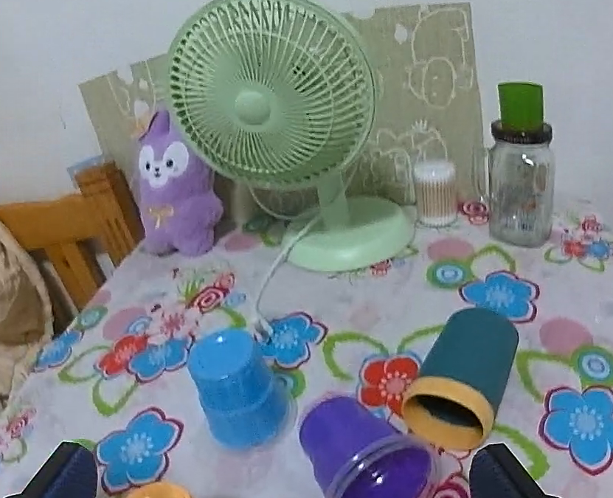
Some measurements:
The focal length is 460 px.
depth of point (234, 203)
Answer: 28.3 inches
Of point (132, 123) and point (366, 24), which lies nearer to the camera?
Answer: point (366, 24)
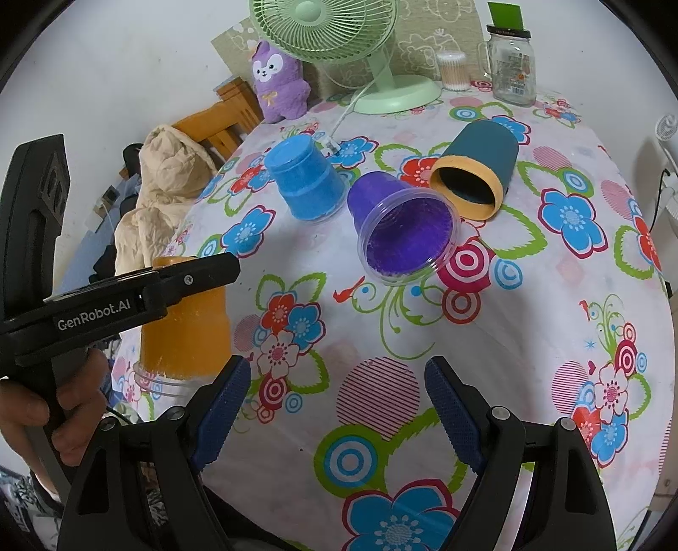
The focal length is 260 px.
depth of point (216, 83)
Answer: 19.7 inches
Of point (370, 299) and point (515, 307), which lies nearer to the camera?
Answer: point (515, 307)
